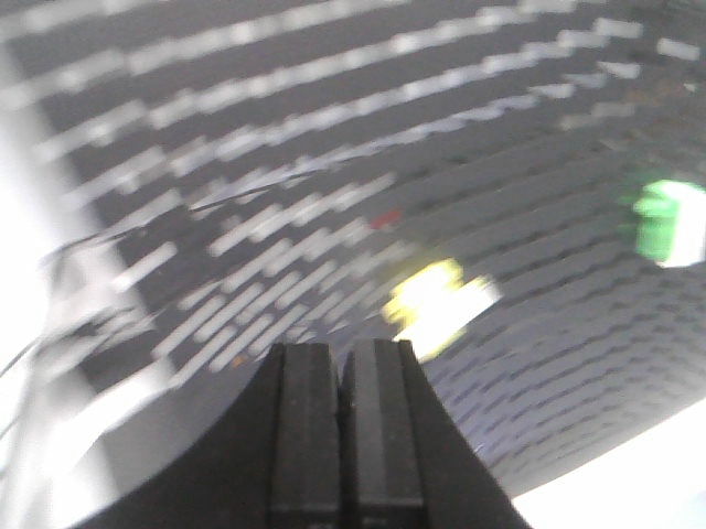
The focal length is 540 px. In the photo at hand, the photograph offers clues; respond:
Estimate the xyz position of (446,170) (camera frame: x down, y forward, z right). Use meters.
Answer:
(-0.029, 0.222, 0.043)

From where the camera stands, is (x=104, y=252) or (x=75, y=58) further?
(x=104, y=252)

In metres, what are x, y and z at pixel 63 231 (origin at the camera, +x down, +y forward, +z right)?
(-0.003, 0.194, -0.098)

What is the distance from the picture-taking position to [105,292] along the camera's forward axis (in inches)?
8.18

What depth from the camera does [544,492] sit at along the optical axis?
0.348m

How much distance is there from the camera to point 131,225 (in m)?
0.197

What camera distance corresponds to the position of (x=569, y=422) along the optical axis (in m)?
0.326

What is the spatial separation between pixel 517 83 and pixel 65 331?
201 mm

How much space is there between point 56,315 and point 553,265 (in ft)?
0.715

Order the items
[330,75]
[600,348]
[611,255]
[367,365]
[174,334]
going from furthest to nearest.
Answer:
1. [600,348]
2. [611,255]
3. [174,334]
4. [330,75]
5. [367,365]

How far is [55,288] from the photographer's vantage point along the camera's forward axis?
204 mm

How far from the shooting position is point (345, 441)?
84 mm

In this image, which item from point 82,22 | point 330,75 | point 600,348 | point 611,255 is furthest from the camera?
point 600,348

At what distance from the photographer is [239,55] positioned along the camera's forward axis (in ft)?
0.596

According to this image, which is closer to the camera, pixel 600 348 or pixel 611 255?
pixel 611 255

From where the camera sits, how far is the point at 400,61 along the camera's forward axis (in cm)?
19.7

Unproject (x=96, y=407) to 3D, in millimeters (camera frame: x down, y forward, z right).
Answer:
(61, 201, -89)

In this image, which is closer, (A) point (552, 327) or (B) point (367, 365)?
(B) point (367, 365)

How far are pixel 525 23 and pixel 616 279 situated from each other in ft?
0.480

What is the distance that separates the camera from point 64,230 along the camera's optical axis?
0.194 metres

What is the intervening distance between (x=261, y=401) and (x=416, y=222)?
5.96 inches

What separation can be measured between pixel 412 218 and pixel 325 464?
0.161m

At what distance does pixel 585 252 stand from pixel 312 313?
5.39 inches
